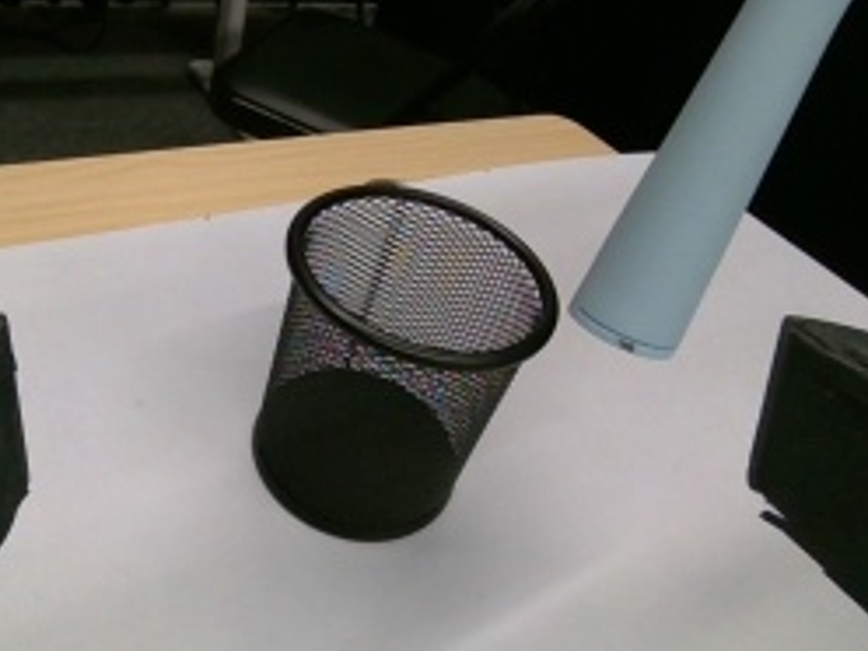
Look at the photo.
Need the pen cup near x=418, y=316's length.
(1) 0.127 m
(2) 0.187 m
(1)
